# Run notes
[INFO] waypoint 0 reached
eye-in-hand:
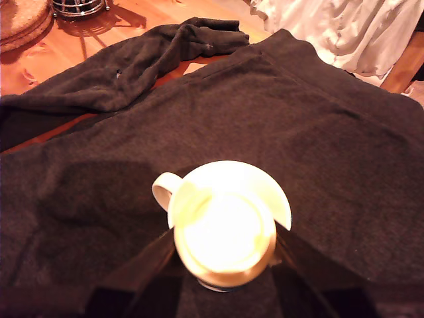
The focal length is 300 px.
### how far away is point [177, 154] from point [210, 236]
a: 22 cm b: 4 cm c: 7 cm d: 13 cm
a

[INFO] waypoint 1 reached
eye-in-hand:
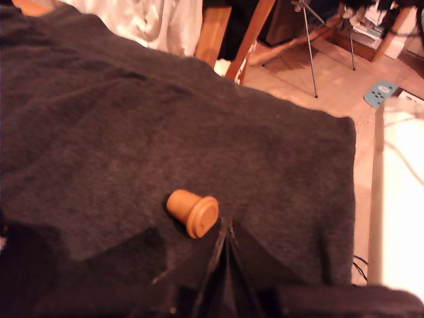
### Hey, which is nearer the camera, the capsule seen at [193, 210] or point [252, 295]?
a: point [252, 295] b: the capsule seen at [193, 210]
a

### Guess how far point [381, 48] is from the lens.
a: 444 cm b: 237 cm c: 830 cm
b

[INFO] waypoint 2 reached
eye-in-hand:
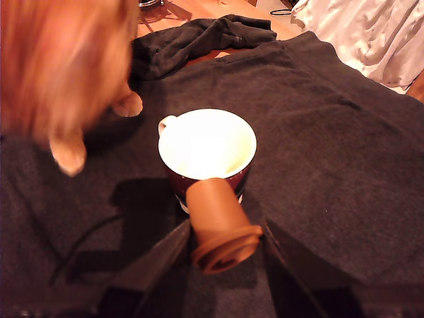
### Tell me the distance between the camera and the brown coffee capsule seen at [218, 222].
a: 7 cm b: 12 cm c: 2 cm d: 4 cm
b

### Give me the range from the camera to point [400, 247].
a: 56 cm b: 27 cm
b

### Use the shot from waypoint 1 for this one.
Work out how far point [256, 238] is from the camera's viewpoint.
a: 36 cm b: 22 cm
b

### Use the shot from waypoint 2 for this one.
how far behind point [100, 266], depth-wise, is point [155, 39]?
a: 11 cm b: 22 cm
b

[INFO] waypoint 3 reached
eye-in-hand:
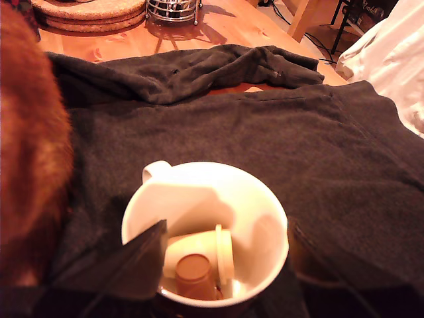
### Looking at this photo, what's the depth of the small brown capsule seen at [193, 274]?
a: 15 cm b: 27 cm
a

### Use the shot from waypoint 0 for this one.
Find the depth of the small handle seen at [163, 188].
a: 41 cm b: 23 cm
b

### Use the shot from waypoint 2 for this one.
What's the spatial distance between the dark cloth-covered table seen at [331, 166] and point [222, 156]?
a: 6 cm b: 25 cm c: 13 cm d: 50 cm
c

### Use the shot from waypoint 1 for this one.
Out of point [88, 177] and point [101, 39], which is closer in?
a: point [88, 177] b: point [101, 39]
a

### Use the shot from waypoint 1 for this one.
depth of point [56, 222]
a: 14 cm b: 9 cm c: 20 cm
c

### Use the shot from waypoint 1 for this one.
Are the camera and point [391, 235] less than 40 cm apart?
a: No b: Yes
b

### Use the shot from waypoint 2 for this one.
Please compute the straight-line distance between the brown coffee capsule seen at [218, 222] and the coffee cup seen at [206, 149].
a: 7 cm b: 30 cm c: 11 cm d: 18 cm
d

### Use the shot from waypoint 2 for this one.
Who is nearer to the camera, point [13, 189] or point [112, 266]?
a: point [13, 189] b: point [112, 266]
b

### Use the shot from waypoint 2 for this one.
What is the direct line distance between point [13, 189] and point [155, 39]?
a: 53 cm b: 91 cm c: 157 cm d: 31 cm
d

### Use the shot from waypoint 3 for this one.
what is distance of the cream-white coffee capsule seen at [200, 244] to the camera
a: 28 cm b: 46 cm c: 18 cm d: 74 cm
c

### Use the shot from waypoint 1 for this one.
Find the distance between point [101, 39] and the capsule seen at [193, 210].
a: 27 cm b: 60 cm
a

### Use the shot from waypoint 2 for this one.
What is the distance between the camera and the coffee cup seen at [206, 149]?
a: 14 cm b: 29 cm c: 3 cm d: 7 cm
b

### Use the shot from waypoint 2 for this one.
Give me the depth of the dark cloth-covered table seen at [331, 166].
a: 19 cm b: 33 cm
b

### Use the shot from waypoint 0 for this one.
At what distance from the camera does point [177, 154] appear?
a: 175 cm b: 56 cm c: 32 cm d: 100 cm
c

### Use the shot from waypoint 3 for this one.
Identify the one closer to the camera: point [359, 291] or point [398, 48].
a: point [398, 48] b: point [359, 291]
b

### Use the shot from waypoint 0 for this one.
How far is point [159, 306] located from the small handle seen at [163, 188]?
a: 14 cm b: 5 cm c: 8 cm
a

